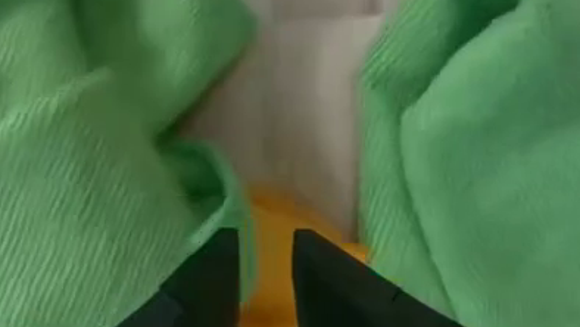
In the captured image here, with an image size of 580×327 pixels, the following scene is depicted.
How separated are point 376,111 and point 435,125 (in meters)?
0.022

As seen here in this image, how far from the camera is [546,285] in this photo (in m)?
0.152

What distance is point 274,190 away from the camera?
167mm

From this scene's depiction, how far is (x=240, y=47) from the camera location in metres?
0.153

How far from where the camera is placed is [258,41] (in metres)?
0.164

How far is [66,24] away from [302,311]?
9.9cm

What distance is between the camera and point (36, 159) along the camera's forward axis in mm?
112

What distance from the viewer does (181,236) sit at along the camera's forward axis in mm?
128

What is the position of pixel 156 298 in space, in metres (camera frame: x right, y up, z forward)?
(-0.020, -0.020, 0.068)

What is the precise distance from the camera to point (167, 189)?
13.0 centimetres

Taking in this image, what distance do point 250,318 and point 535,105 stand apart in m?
0.100

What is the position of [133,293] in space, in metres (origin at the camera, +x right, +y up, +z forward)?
(-0.042, -0.035, 0.123)

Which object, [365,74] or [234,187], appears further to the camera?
[365,74]

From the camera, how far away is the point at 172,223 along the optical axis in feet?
0.417

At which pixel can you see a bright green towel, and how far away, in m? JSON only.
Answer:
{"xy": [33, 153], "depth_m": 0.112}

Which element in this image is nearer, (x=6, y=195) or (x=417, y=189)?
(x=6, y=195)

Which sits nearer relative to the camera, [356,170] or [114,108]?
[114,108]
